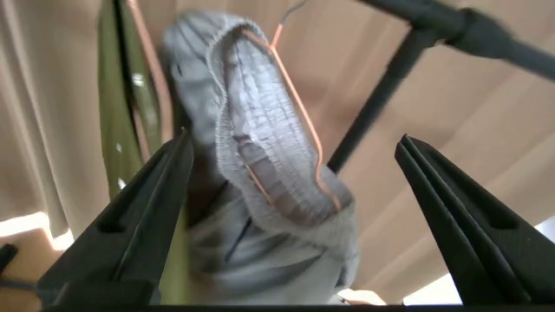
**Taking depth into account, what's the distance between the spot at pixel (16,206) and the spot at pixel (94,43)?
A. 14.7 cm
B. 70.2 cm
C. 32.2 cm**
B

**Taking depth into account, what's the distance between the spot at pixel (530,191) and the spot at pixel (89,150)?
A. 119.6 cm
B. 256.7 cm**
A

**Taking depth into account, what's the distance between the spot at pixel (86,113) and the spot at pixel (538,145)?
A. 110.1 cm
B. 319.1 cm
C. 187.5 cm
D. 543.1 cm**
A

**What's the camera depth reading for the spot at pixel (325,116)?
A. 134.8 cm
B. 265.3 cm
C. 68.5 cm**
C

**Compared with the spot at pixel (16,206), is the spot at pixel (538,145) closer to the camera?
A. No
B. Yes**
B

